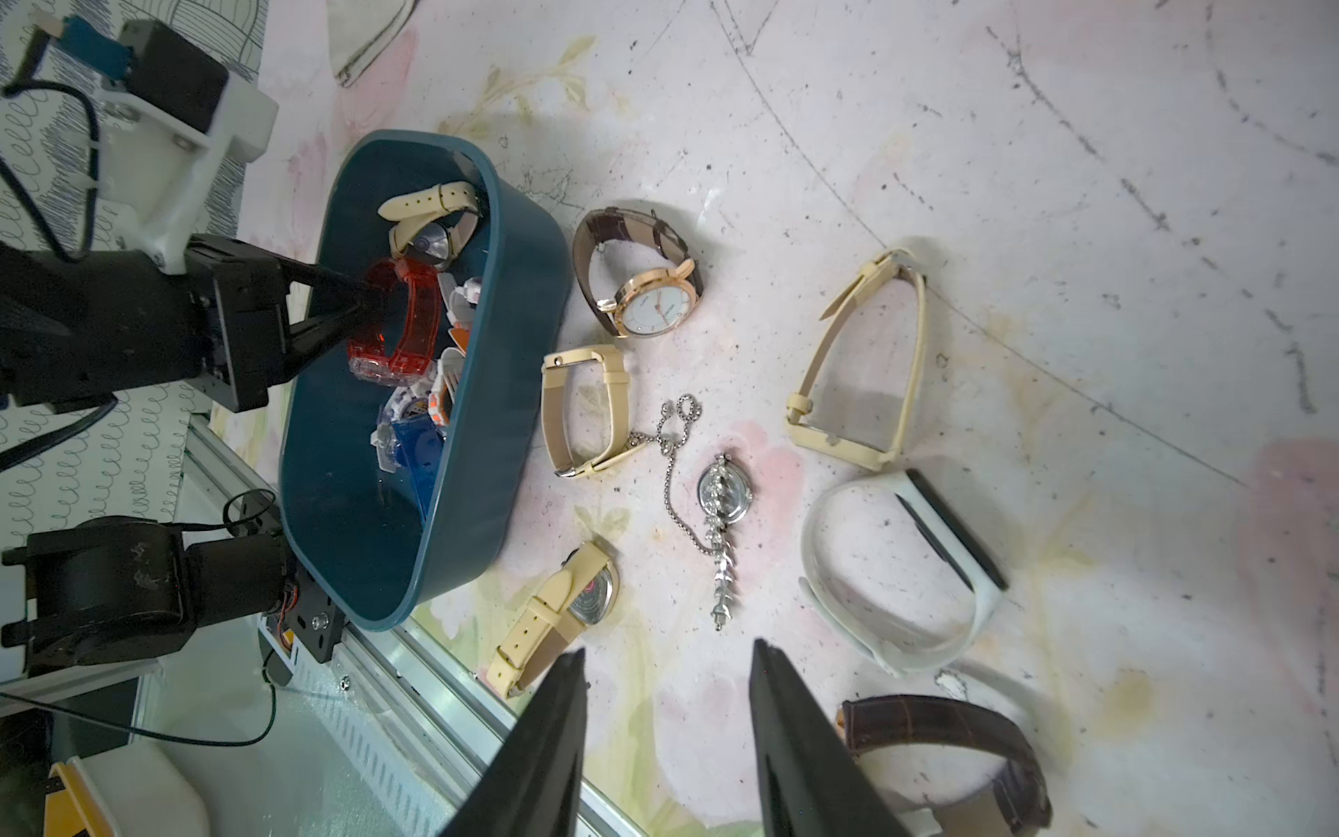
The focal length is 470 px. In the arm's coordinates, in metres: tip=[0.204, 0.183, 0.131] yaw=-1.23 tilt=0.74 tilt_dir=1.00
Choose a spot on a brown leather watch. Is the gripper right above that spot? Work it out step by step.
Brown leather watch: pixel (957, 730)
Spot straight below the gripper: (799, 568)
Gap right in the picture ~ 0.053 m
Gap up in the picture ~ -0.040 m
Picture right, in the arm's axes = (cos(yaw), sin(yaw)) = (cos(-1.23), sin(-1.23)) = (0.334, -0.942)
Picture up, in the arm's axes = (-sin(yaw), cos(yaw)) = (0.942, 0.334)
Move = gap right * picture right + gap up * picture up = 0.053 * (0.334, -0.942) + (-0.040) * (0.942, 0.334) = (-0.020, -0.063) m
Target = tip + move = (0.204, 0.183) + (-0.020, -0.063) = (0.184, 0.120) m
Distance to move = sqrt((-0.020)**2 + (-0.063)**2) = 0.066 m
Lined up (within 0.02 m)? 0.066 >= 0.02, so no
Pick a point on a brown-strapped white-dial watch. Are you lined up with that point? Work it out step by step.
Brown-strapped white-dial watch: pixel (646, 291)
Spot straight below the gripper: (799, 568)
Gap right in the picture ~ -0.055 m
Gap up in the picture ~ 0.109 m
Picture right, in the arm's axes = (cos(yaw), sin(yaw)) = (cos(-1.23), sin(-1.23)) = (0.334, -0.942)
Picture up, in the arm's axes = (-sin(yaw), cos(yaw)) = (0.942, 0.334)
Move = gap right * picture right + gap up * picture up = -0.055 * (0.334, -0.942) + 0.109 * (0.942, 0.334) = (0.084, 0.088) m
Target = tip + move = (0.204, 0.183) + (0.084, 0.088) = (0.288, 0.271) m
Distance to move = sqrt(0.084**2 + 0.088**2) = 0.122 m
Lined up (within 0.02 m)? 0.122 >= 0.02, so no
